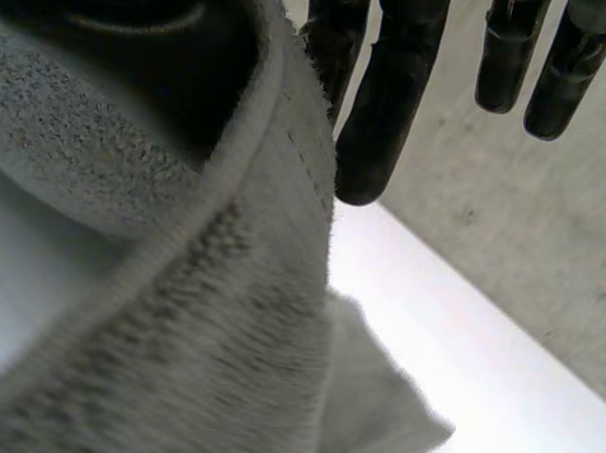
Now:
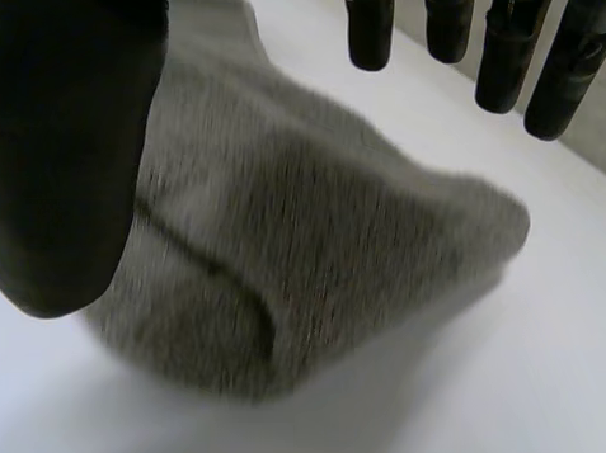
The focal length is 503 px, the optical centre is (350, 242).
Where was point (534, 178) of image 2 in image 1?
[361, 261]
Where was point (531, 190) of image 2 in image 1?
[354, 275]
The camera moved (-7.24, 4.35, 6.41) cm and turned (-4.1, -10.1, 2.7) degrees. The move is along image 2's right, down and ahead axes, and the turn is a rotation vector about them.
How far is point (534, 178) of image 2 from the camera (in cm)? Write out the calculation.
In image 1: (361, 261)
Lens distortion: small
With the camera's turn undone = (361, 261) rotated by (4.1, 10.1, -2.7) degrees = (451, 222)
Shift in x = 451 - 534 = -83 px
Pixels from centre = 451 - 350 = 101 px
Depth = (focal length × move right - pixels from centre × move ahead) / shift = (503 × (-7.24) - 101 × 6.41) / (-83) = (-3641.72 - 647.41) / (-83) = -4289.13 / (-83) = 51.7 cm
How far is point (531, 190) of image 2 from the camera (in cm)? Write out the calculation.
In image 1: (354, 275)
Lens distortion: small
With the camera's turn undone = (354, 275) rotated by (4.1, 10.1, -2.7) degrees = (444, 237)
Shift in x = 444 - 531 = -87 px
Pixels from centre = 444 - 350 = 94 px
Depth = (focal length × move right - pixels from centre × move ahead) / shift = (503 × (-7.24) - 94 × 6.41) / (-87) = (-3641.72 - 602.54) / (-87) = -4244.26 / (-87) = 48.8 cm
